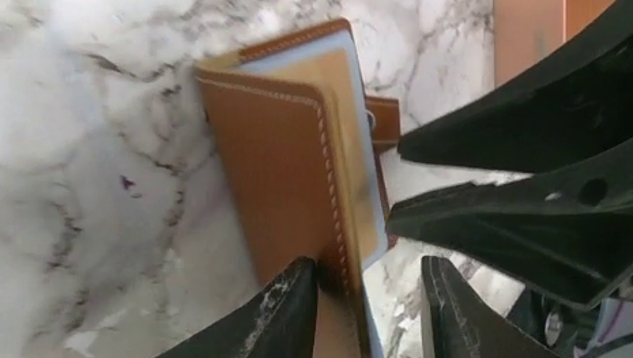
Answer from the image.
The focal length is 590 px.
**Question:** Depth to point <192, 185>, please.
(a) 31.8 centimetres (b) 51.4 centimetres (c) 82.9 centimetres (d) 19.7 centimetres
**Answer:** d

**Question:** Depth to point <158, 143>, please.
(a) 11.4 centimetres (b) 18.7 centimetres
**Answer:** b

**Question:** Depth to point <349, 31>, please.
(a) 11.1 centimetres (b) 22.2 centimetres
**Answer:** b

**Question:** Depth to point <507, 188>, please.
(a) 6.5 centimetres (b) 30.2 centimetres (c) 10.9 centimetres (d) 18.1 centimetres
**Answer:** d

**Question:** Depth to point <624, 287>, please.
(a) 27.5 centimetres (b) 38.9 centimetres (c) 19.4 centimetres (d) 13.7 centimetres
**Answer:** c

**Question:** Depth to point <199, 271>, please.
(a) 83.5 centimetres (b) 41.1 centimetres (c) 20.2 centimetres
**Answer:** c

